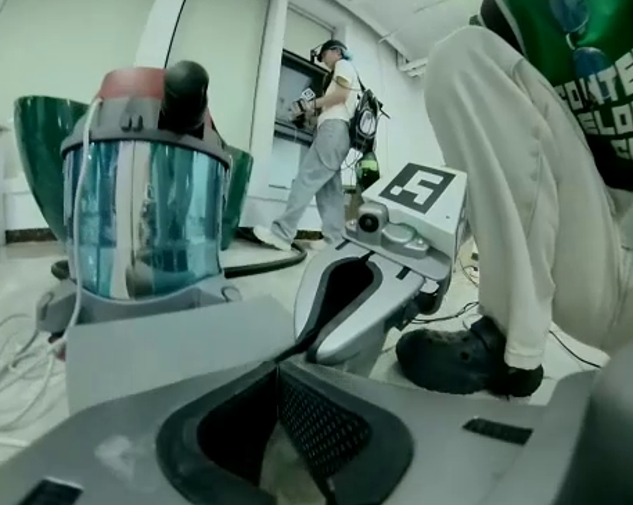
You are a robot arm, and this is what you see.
Between the spot at (353, 364) and the spot at (288, 176), the object deeper in the scene is the spot at (288, 176).
The camera's distance to the spot at (247, 274) comes out to 71.5 cm.
In this image, the depth of the spot at (256, 69) is roughly 151.6 cm.
In terms of distance to the camera, between the spot at (252, 246) and the spot at (187, 276) the larger belongs to the spot at (252, 246).
The spot at (93, 274) appears at a camera distance of 19.6 cm.
